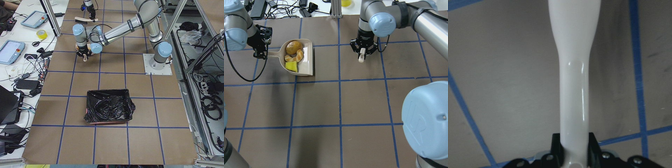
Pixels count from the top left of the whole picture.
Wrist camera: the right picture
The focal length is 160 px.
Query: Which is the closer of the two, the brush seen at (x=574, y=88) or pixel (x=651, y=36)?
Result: It's the brush seen at (x=574, y=88).
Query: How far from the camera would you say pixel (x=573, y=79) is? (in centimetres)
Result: That's 12.9cm.
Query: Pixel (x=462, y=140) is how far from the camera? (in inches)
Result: Somewhere near 10.0in.
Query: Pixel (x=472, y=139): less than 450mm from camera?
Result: yes
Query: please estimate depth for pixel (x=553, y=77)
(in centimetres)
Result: Close to 21.7cm.
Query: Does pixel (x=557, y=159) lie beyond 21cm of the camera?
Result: no
